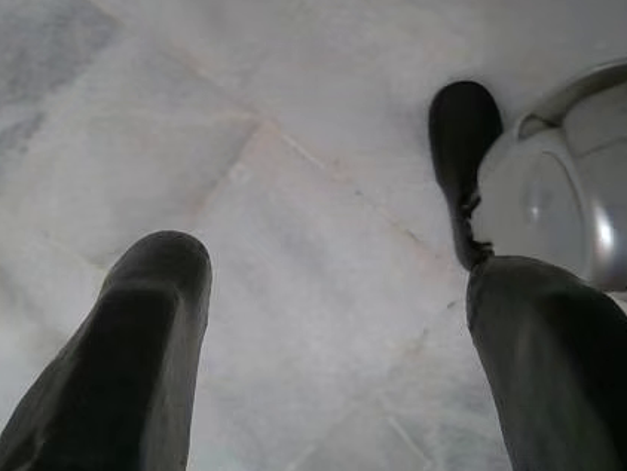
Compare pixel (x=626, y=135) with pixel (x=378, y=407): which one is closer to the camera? pixel (x=626, y=135)
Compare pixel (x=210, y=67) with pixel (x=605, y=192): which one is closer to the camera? pixel (x=605, y=192)
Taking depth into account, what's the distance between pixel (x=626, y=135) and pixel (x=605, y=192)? ~24 mm
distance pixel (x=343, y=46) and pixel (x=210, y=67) ~142 mm
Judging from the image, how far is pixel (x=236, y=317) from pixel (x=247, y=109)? ~233 mm
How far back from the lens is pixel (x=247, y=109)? ~634 mm
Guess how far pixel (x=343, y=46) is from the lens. ~610 mm
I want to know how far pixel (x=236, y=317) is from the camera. ~690 mm
